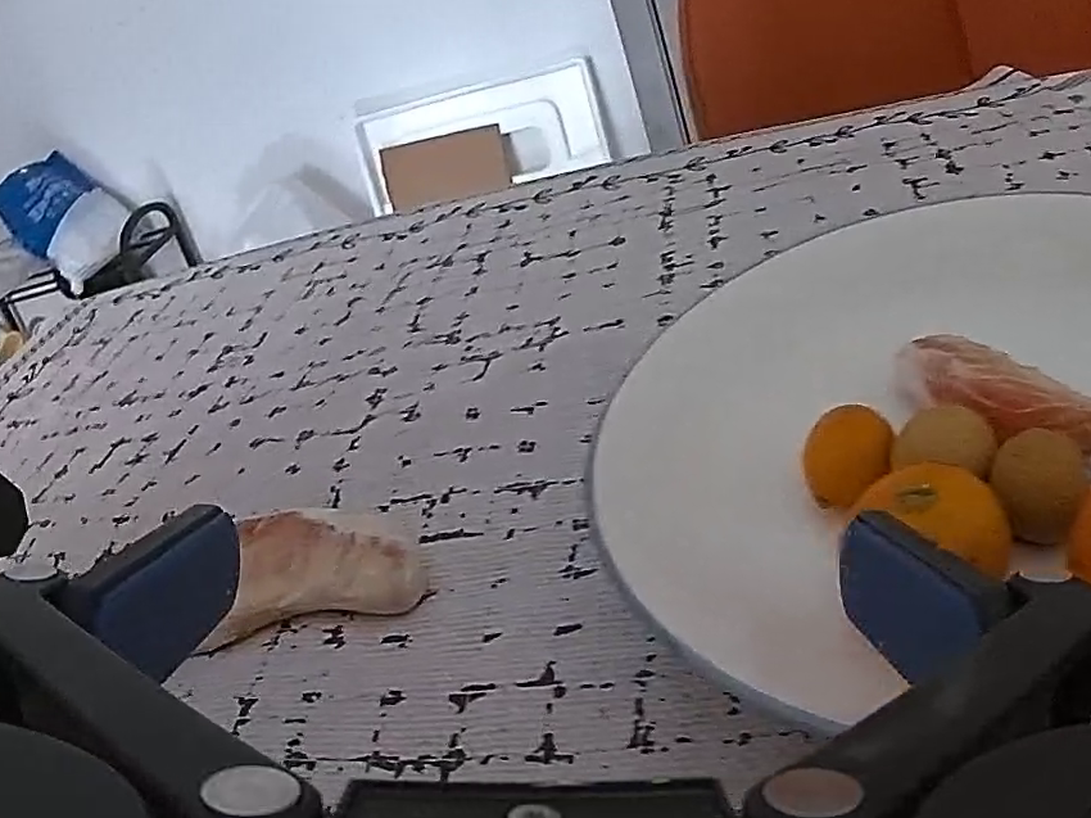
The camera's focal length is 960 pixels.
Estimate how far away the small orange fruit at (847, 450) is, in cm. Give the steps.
True size ≈ 2.6 cm
Opposite edges: (810, 491), (881, 415)
Apparent size = √((881 − 810)² + (491 − 415)²) = 104 px
Depth = focal length × true size / apparent size = 960 × 2.6 / 104 = 24.0 cm
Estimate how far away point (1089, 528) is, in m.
0.161
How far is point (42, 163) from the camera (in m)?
1.864
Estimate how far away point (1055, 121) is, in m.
0.390
